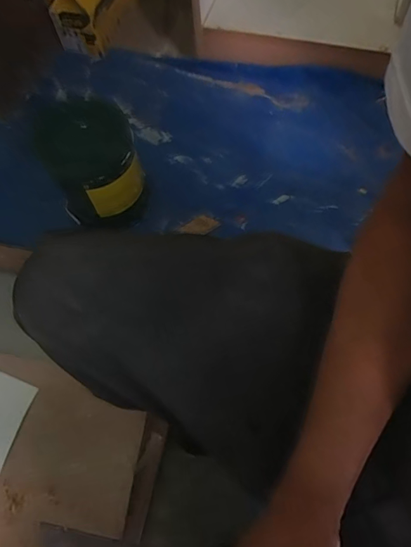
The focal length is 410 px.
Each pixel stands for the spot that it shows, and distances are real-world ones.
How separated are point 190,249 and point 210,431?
15.4 cm

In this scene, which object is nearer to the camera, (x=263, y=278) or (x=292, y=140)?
(x=263, y=278)

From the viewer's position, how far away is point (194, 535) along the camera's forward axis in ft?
2.072

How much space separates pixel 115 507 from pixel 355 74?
1.155 metres

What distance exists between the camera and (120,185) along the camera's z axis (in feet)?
2.592

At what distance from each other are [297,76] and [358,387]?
3.283 feet

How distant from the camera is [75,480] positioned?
613 mm

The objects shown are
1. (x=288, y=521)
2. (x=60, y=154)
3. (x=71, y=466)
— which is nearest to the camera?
(x=288, y=521)

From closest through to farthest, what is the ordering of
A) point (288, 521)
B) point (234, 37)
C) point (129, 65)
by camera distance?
point (288, 521)
point (234, 37)
point (129, 65)

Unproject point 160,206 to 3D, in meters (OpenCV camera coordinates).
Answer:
(-0.098, -0.148, 0.893)

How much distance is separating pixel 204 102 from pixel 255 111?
14.9 centimetres

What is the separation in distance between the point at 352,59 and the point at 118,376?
1.101m

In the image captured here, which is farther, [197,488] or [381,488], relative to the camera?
[197,488]

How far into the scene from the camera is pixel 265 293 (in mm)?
335

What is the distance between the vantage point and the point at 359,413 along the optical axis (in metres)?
0.288

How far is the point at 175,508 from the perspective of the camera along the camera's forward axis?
0.649 metres

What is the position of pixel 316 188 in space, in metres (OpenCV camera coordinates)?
(0.258, -0.197, 0.951)

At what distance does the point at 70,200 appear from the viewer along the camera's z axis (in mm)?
806

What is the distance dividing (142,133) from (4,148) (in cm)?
32.9

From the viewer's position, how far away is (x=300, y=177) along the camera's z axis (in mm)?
976

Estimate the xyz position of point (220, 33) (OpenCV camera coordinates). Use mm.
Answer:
(38, -616, 1049)

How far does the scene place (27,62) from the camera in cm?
110.6

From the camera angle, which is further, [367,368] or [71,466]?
[71,466]
